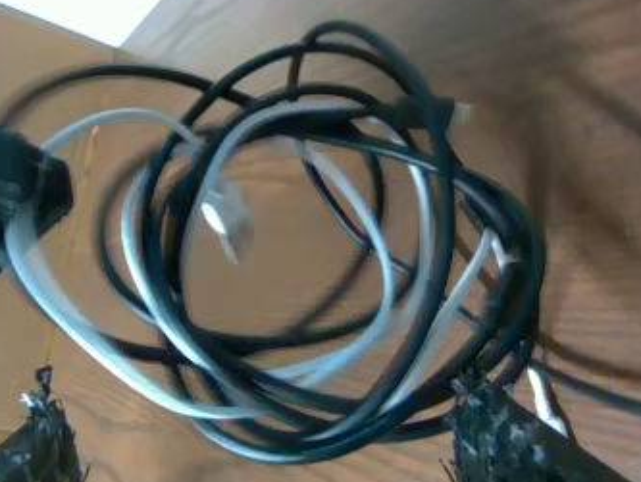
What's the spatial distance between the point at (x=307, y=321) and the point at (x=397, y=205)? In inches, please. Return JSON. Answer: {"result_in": 3.6}
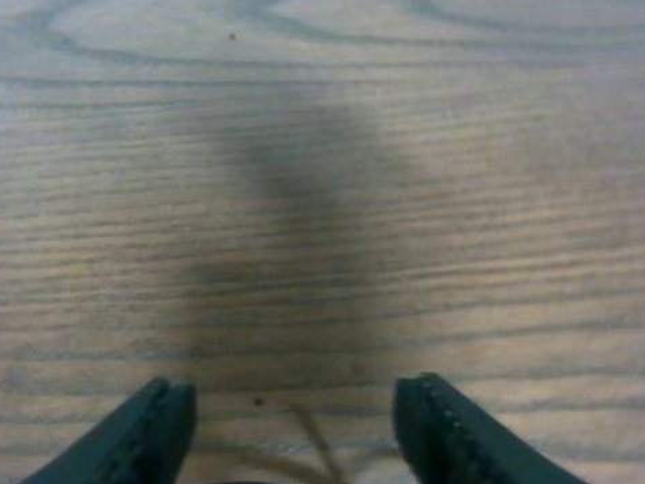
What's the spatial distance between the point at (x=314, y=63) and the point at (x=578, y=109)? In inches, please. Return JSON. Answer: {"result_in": 5.3}
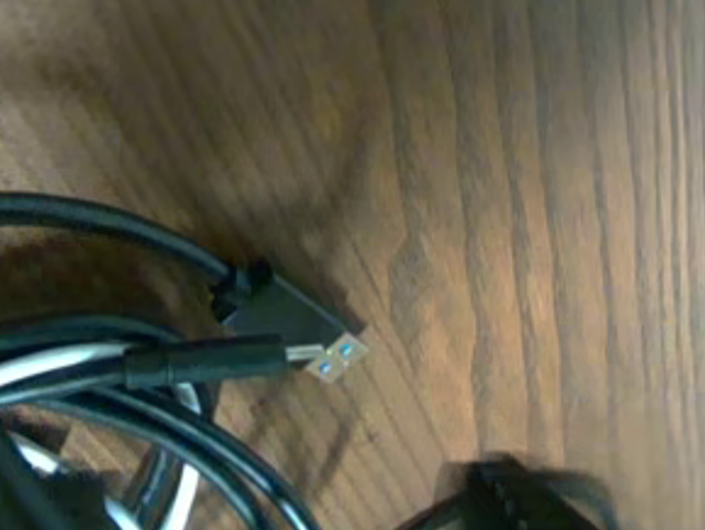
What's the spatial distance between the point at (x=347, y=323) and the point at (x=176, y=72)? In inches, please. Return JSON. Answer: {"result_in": 2.8}
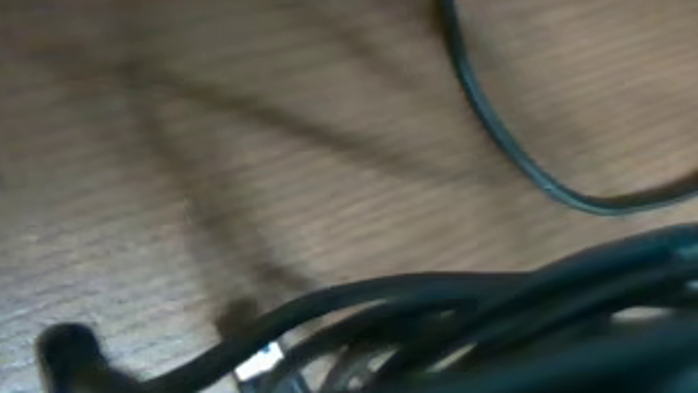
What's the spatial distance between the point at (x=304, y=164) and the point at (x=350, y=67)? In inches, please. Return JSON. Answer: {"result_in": 1.2}
